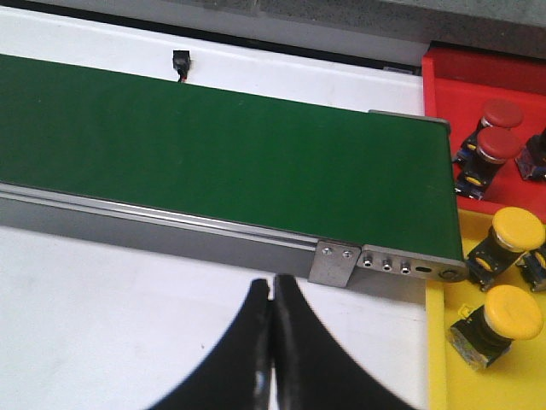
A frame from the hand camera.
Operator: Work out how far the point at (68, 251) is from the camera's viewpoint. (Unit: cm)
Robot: I'd say 37.6 cm.
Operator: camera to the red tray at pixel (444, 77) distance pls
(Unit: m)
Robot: I'd say 0.547 m.
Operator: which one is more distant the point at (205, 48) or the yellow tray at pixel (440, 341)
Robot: The point at (205, 48) is further away.
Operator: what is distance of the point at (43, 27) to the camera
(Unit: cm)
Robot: 57.4 cm, roughly.
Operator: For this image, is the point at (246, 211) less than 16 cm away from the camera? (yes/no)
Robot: no
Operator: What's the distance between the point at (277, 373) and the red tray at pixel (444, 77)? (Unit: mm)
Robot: Roughly 540 mm in a straight line.
